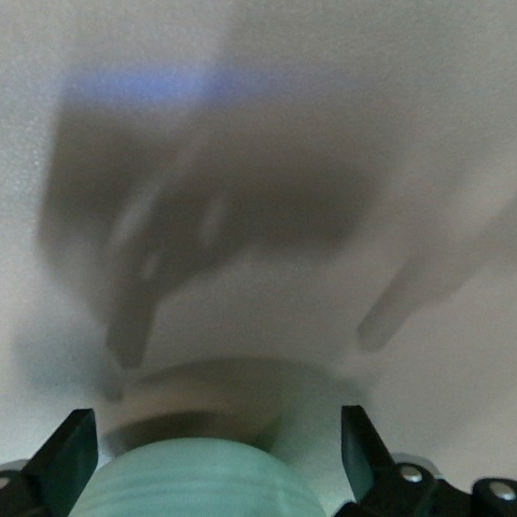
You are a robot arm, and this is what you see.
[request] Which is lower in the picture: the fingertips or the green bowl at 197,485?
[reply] The green bowl at 197,485
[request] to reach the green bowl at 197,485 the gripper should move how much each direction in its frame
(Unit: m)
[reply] Left by 0.01 m, down by 0.02 m, back by 0.02 m
